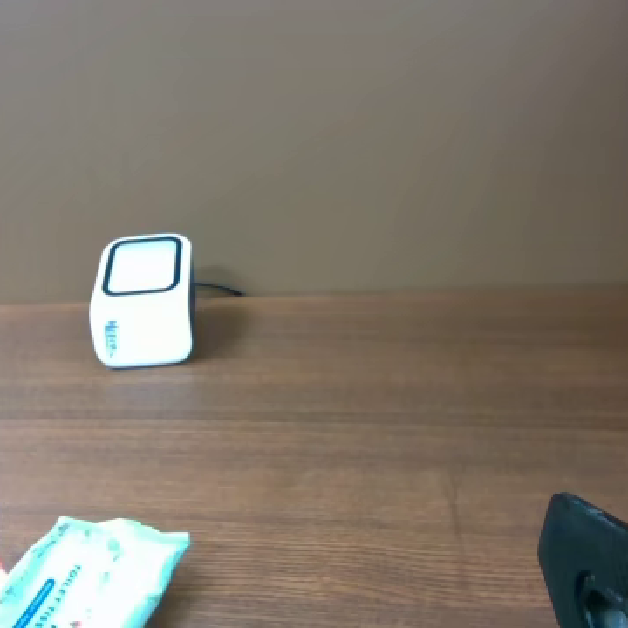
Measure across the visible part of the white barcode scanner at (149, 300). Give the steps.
Physical size ≈ 9.4 cm
Edges: (91, 300), (194, 300)
Size in pixels = 194 - 91 = 103 px
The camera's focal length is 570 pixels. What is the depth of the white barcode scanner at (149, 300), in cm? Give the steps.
Distance from the camera = focal length * physical size / size in pixels = 570 * 9.4 / 103 = 52.0 cm
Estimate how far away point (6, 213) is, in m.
0.631
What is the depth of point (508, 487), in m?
0.349
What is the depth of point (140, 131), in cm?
57.6
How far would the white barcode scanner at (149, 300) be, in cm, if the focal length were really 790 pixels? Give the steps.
Distance from the camera = focal length * physical size / size in pixels = 790 * 9.4 / 103 = 72.1 cm
